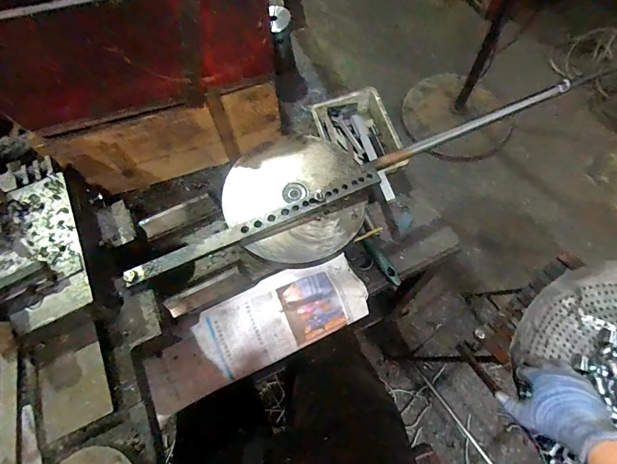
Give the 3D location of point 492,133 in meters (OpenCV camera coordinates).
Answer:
(0.741, -0.395, 1.433)

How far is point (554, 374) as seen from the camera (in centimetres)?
43.6

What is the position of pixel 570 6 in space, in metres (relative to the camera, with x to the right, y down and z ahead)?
(1.133, -0.972, 1.534)

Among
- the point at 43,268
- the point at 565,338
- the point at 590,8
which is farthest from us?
the point at 590,8

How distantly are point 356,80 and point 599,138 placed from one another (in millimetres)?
1019

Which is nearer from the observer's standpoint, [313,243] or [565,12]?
[313,243]

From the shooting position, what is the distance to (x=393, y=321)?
1.222 m

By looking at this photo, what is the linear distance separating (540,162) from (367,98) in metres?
1.109

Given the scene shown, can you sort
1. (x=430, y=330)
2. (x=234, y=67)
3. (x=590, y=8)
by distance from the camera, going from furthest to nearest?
(x=590, y=8) → (x=430, y=330) → (x=234, y=67)

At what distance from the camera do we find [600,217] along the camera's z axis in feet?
4.359

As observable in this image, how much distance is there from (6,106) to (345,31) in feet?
5.475

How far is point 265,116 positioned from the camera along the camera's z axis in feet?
1.881

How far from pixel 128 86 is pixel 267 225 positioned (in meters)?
0.275

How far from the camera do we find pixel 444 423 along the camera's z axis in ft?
3.563

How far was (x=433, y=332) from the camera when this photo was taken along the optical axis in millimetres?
1188

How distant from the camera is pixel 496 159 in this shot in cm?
145.4

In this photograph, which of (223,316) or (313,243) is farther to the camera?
(223,316)

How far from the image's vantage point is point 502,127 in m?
1.423

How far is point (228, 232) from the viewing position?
0.439 m

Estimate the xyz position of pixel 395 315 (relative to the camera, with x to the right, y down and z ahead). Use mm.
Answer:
(300, 289, 1231)

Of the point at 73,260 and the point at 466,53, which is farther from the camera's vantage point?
the point at 466,53

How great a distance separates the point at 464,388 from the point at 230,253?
99.9cm

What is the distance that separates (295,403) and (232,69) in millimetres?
487
